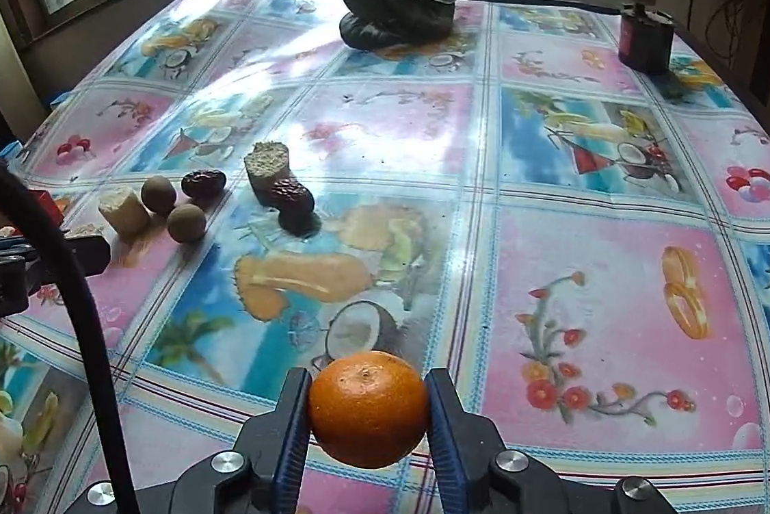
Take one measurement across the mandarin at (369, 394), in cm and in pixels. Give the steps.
True span ≈ 3.2 cm
Opposite edges: (369, 350), (369, 469)
Apparent span = 469 − 350 = 119 px
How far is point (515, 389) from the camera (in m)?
0.15
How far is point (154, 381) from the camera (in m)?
0.17
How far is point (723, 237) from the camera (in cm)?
17.0
